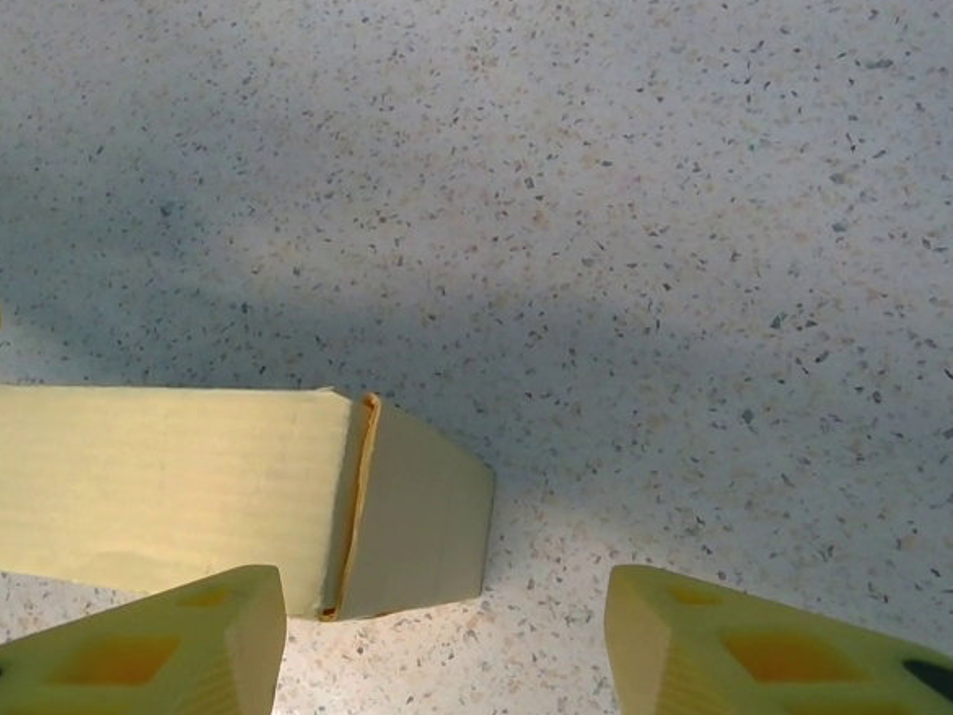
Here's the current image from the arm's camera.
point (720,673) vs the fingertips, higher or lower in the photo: lower
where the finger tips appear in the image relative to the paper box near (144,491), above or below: below
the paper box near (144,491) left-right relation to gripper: left
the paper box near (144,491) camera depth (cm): 12.6
